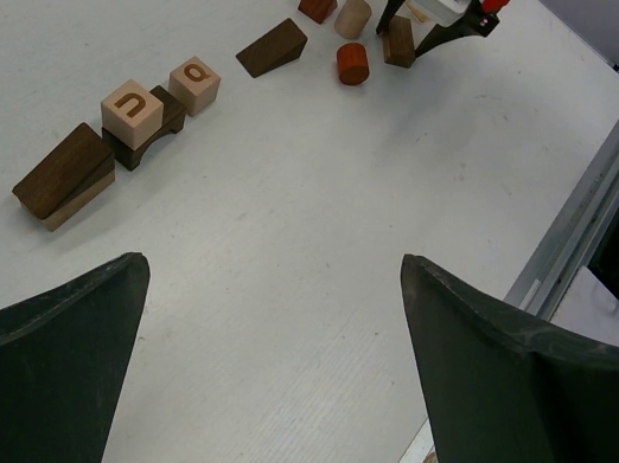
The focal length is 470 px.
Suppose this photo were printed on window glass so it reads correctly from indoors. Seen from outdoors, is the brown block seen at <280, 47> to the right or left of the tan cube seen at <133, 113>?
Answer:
left
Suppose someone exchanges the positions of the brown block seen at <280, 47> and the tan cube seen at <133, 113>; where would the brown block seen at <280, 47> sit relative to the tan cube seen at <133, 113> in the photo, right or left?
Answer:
left
